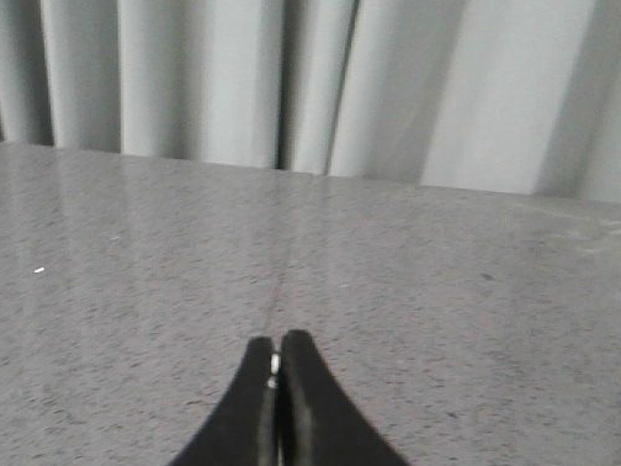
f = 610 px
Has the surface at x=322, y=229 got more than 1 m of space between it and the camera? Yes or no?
No
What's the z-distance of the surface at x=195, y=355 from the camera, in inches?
The surface at x=195, y=355 has a depth from the camera of 15.8 in.
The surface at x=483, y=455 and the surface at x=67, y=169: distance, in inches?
As the crow flies, the surface at x=483, y=455 to the surface at x=67, y=169 is 20.2 in.
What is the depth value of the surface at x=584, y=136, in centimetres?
The z-distance from the camera to the surface at x=584, y=136 is 69.2 cm.
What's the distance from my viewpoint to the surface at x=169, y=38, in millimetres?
From the lens, the surface at x=169, y=38 is about 663 mm away.
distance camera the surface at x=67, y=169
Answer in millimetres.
In this image, the depth of the surface at x=67, y=169 is roughly 654 mm.
